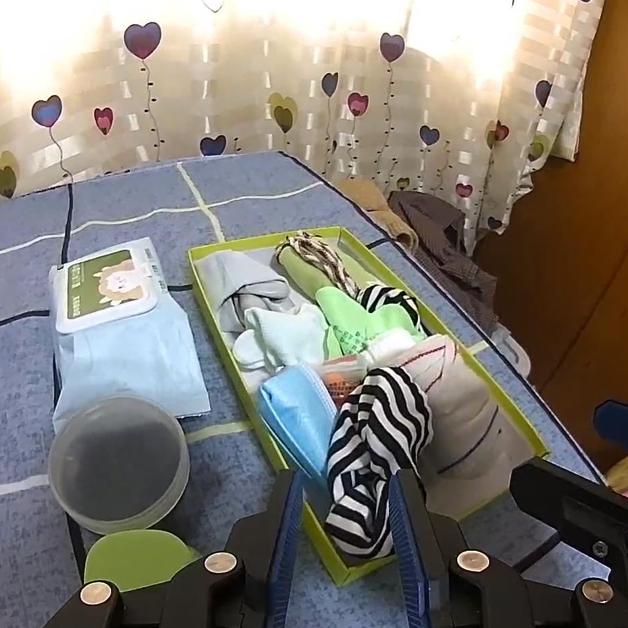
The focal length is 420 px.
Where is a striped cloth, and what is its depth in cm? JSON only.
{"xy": [383, 425], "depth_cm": 19.5}
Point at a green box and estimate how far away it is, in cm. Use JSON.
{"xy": [372, 263], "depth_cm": 36.3}
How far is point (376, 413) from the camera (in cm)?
19.7
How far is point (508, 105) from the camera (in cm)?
71.8
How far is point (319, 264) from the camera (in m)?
0.334
